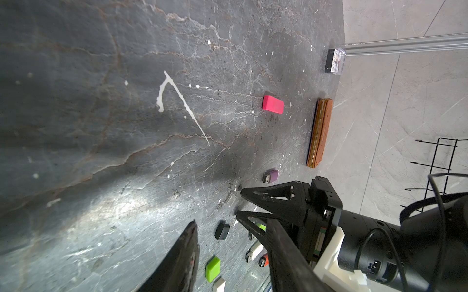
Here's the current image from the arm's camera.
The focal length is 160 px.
What translation of the gripper, in its own frame, lands the fingertips on the pink cover at (273, 103) in cm? Answer in a sentence.
To bring the fingertips to the pink cover at (273, 103), the gripper must move 5.4 centimeters right, 2.8 centimeters up and 15.7 centimeters forward.
